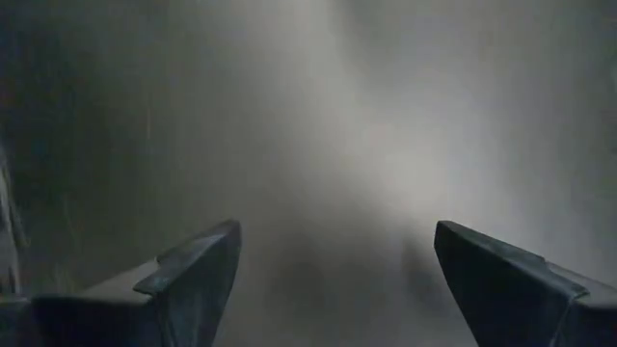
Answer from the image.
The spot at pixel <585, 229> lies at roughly 14 centimetres from the camera.
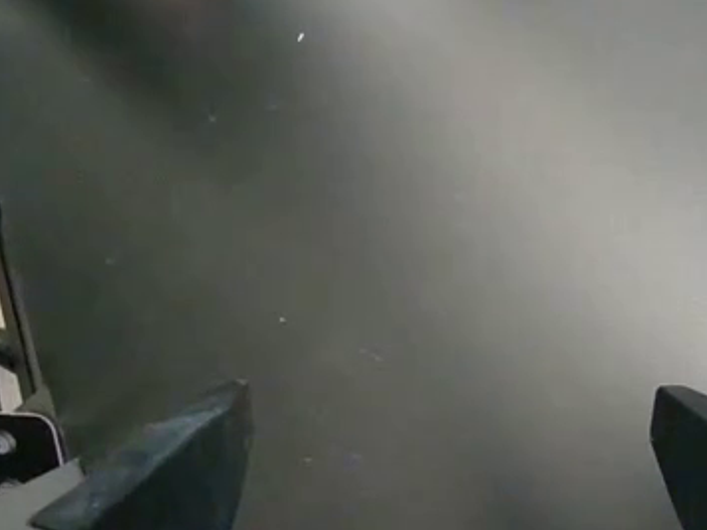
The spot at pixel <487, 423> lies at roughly 18 centimetres from the camera.
